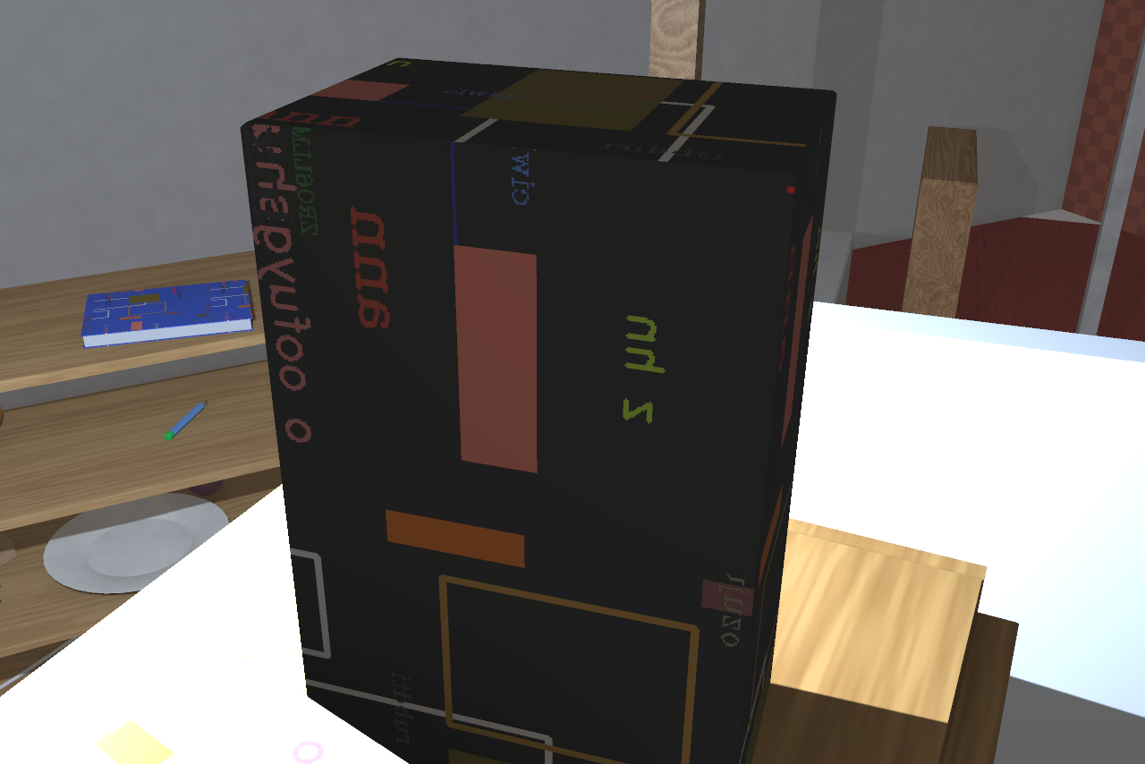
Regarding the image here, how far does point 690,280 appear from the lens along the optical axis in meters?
0.182

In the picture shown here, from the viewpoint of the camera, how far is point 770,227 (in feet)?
0.573

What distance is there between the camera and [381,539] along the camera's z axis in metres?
0.224

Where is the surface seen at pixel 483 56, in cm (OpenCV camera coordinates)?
(-23.3, -85.3, 301.9)

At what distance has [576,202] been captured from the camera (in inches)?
7.17

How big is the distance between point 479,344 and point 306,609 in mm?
78

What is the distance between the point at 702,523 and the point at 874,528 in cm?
29.5

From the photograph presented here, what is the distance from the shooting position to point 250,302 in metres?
1.358

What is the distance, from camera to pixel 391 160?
0.189 meters

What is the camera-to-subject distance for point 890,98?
12.264 feet

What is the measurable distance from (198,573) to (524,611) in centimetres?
14.3

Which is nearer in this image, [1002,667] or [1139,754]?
[1002,667]

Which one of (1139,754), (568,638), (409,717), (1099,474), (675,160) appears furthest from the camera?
(1139,754)

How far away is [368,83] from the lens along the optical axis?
223 millimetres

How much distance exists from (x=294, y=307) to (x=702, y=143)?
0.078m

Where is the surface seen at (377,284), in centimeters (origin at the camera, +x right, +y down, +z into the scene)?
(-3.4, -1.7, 20.0)

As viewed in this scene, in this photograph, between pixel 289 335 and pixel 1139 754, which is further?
pixel 1139 754

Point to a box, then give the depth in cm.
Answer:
(539, 400), 20.0 cm
